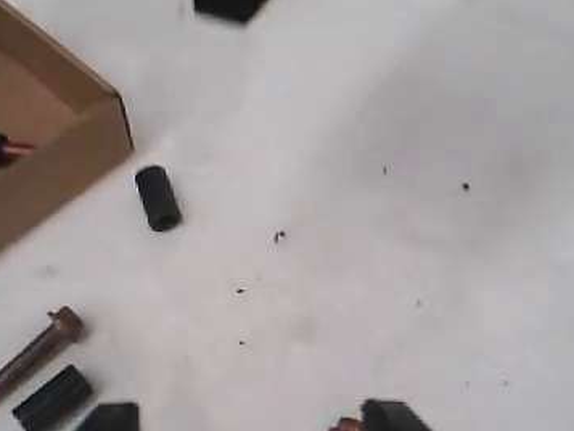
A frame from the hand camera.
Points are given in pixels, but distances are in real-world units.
(1) How far is the spot at (x=317, y=322) away from the spot at (x=340, y=277)? Answer in a sentence.
Solution: I get 28 millimeters.
(2) What's the distance to the spot at (x=317, y=322) from the camera position? Tell me briefly.
Solution: Roughly 383 millimeters from the viewpoint.
(3) what depth is the spot at (x=222, y=150) at
Tell me briefly.
Solution: About 445 millimeters from the camera.
